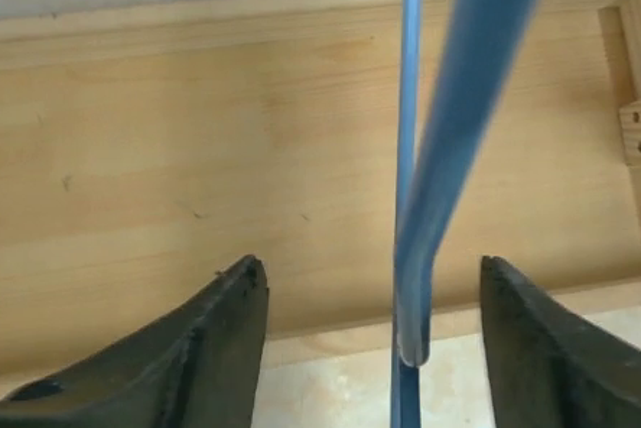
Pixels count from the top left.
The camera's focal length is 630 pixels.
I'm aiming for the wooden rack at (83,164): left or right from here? left
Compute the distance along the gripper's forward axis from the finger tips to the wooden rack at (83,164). 20.8 centimetres from the fingertips.
